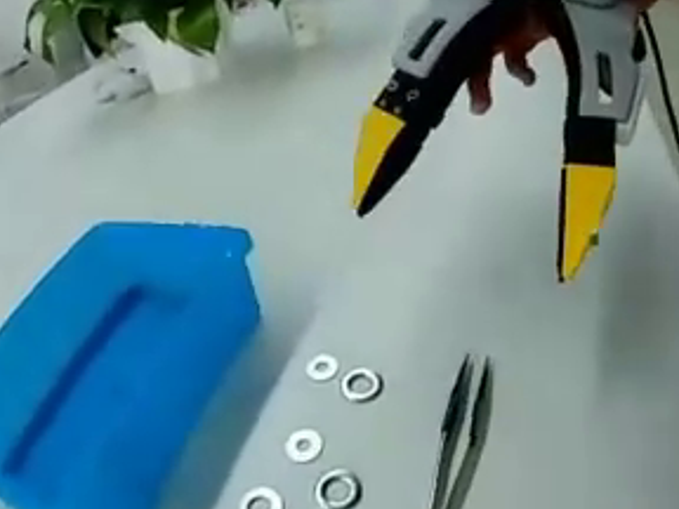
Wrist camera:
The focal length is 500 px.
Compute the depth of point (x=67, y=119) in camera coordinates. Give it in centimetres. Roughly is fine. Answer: Approximately 74 centimetres.
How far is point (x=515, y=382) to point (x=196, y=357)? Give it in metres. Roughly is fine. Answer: Approximately 0.15 metres.
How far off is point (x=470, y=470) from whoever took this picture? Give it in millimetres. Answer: About 182 millimetres from the camera.
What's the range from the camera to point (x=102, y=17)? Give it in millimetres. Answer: Estimated at 584 millimetres.
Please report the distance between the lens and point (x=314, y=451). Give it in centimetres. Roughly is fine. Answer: The depth is 20 centimetres.
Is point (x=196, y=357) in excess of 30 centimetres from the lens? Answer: No
